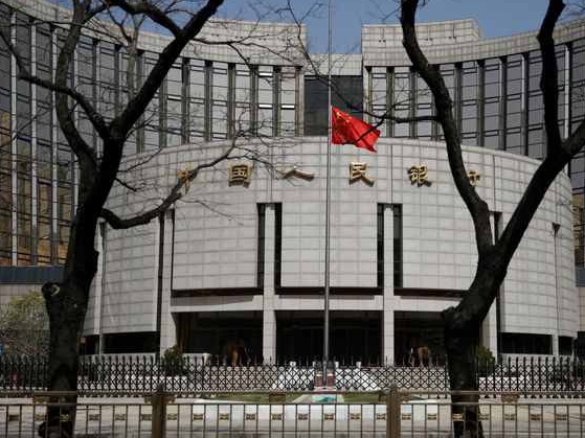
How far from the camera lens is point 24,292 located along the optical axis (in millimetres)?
64539

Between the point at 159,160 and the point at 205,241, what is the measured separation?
5.69 metres

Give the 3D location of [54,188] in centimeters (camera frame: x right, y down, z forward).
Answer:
(-1893, -242, 7229)

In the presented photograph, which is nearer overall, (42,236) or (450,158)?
(450,158)

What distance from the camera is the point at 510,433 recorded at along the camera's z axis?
1553cm

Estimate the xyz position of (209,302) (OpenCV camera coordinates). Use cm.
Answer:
(-461, 467, 5027)

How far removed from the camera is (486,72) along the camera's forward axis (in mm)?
76039

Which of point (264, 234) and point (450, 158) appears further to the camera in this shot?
point (264, 234)

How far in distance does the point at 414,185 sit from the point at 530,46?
97.4 ft

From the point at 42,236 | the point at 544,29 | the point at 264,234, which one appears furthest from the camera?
the point at 42,236

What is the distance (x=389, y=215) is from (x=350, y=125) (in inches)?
619

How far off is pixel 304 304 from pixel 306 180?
6789mm

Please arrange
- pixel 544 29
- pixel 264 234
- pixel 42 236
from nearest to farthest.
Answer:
pixel 544 29 < pixel 264 234 < pixel 42 236

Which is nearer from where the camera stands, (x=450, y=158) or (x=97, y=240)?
(x=450, y=158)

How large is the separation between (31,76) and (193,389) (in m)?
24.5

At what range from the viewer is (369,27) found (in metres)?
79.2

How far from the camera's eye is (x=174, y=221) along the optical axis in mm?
51524

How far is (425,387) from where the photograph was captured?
127 feet

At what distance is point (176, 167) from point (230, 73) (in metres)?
27.9

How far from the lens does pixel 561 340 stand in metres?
58.3

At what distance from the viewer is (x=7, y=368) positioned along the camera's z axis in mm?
33906

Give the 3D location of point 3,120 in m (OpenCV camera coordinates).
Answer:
(-21.67, -7.39, 68.18)

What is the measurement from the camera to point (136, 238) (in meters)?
52.6
